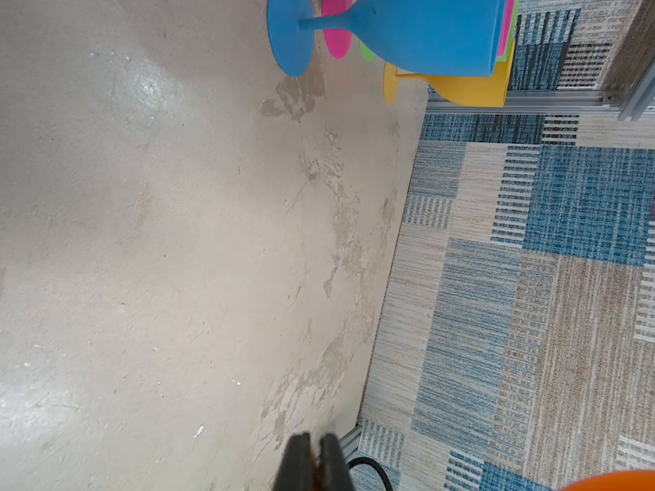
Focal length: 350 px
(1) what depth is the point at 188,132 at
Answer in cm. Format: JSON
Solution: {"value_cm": 23.1}
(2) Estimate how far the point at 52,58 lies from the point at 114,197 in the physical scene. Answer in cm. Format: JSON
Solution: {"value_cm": 6.6}
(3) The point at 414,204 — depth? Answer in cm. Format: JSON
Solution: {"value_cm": 85.7}
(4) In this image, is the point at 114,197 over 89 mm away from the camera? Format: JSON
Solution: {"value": true}
